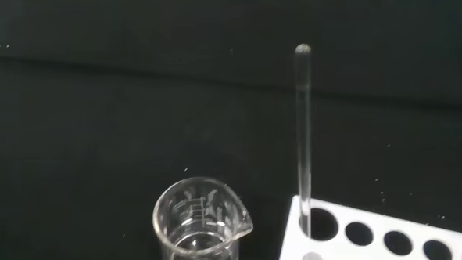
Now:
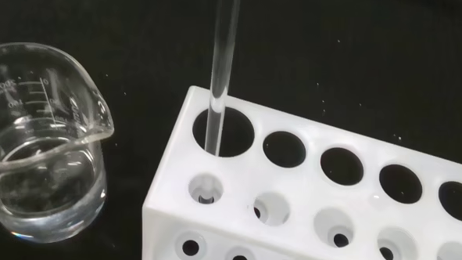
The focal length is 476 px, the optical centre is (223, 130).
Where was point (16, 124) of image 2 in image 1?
[184, 223]
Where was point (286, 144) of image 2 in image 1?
[359, 230]
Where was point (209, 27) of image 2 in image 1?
[291, 143]
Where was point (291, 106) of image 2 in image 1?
[358, 198]
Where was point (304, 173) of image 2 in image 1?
[373, 248]
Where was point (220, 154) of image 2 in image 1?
[317, 239]
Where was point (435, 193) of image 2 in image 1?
[460, 257]
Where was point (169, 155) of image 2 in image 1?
[287, 241]
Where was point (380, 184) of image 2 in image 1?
[424, 253]
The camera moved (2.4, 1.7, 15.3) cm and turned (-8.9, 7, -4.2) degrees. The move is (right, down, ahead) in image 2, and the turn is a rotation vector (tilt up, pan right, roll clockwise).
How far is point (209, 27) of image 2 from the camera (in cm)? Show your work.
Same point in image 1: (291, 143)
Lens distortion: small
With the camera's turn undone = (291, 143) rotated by (8.9, -7, 4.2) degrees = (234, 72)
Shift in y = 72 - 27 = 45 px
Pixels from centre = 72 - 130 = -58 px
Depth = (focal length * move down - pixels from centre * move ahead) / shift = (476 * 1.7 - (-58) * 15.3) / 45 = (809.2 - (-887.4)) / 45 = 1696.6 / 45 = 37.7 cm
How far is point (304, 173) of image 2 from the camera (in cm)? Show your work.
Same point in image 1: (373, 248)
Lens distortion: small
With the camera's turn undone = (373, 248) rotated by (8.9, -7, 4.2) degrees = (302, 178)
Shift in y = 178 - 173 = 5 px, too small to triangulate
Depth by eye: about 22.1 cm
